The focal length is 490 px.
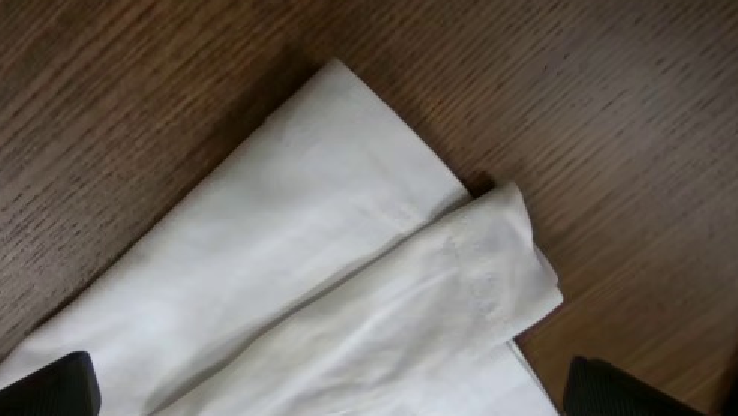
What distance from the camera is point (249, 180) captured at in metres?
0.137

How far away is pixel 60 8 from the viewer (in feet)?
0.366

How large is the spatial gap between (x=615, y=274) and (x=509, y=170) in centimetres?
6.6

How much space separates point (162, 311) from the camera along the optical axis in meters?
0.148

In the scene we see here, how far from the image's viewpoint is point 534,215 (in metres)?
0.167

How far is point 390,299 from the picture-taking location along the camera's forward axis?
16.6 centimetres

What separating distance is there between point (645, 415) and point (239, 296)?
113mm

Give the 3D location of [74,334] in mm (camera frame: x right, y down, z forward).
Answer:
(-90, 39, 144)

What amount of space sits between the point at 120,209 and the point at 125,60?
0.041m

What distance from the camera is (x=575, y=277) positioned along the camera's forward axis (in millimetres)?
182

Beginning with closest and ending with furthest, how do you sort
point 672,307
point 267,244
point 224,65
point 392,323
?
point 224,65 < point 267,244 < point 392,323 < point 672,307

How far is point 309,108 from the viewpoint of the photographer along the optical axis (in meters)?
0.133

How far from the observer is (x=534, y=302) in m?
0.181

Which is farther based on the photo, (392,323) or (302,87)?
(392,323)

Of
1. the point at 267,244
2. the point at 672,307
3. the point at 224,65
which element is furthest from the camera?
the point at 672,307

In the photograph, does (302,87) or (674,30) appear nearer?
(302,87)

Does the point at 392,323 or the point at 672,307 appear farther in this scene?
the point at 672,307

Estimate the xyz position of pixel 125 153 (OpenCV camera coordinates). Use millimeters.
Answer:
(-66, -15, 128)

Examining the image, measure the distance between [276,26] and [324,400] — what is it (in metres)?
0.129

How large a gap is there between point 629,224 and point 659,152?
0.088 feet

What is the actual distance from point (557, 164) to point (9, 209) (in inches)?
6.43

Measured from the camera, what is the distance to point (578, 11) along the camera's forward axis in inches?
5.60

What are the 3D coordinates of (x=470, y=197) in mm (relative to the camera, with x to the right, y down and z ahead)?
(32, -3, 158)
